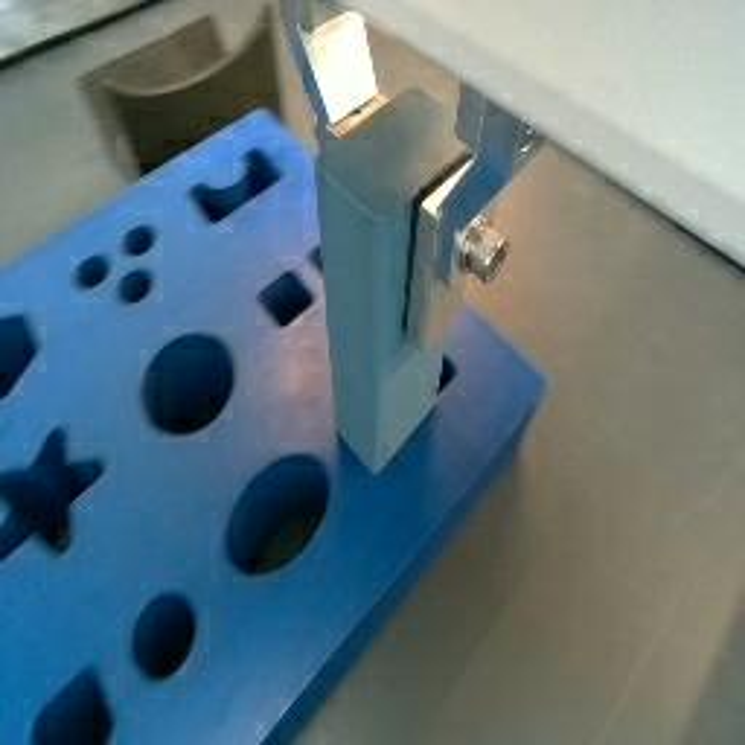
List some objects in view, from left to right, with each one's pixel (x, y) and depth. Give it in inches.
- gray curved block: [158, 120]; 11.8 in
- blue shape sorter board: [193, 551]; 6.8 in
- gray curved block: [196, 48]; 15.1 in

